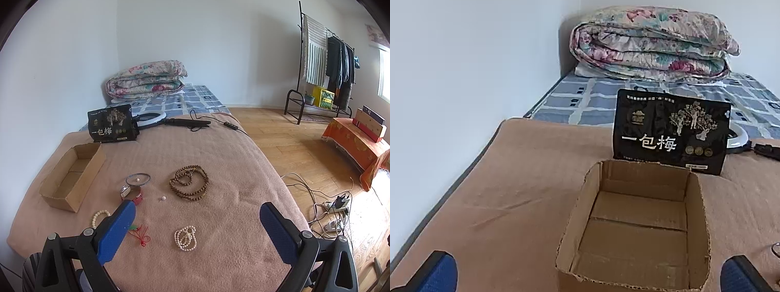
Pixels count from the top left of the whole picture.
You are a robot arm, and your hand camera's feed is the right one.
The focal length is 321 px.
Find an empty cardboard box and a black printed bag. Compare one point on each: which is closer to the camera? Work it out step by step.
Empty cardboard box: at (631, 245), depth ≈ 44.7 cm
Black printed bag: at (671, 139), depth ≈ 63.3 cm
Comparison: 44.7 < 63.3
Answer: empty cardboard box
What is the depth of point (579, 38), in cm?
127.9
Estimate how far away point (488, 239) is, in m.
0.456
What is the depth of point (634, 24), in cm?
122.6
